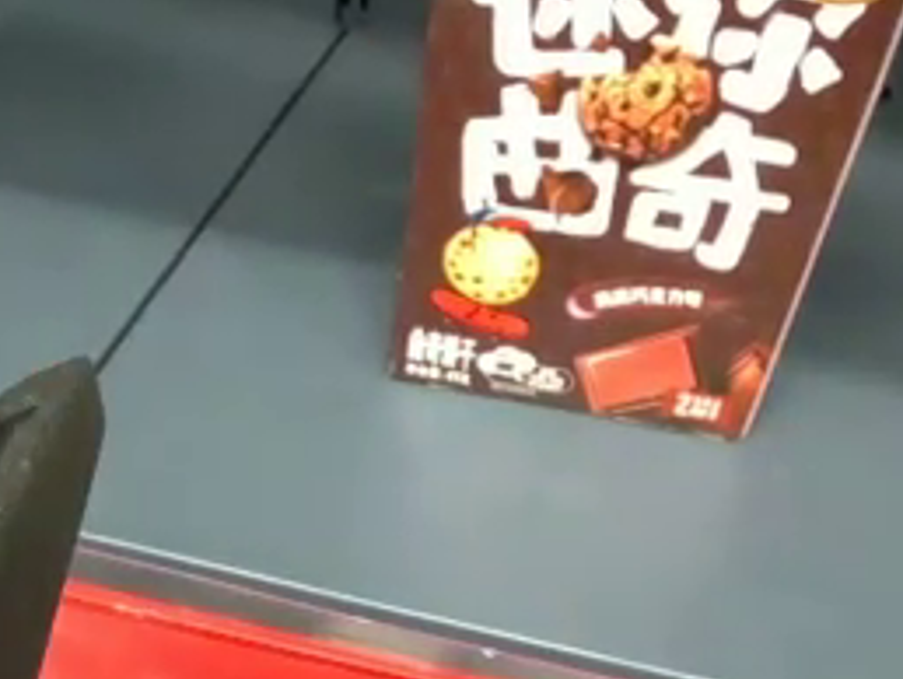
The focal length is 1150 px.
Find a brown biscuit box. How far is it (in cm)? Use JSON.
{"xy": [656, 106], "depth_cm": 23.1}
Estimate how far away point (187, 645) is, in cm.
22.9
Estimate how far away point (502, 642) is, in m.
0.23
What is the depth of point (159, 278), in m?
0.30
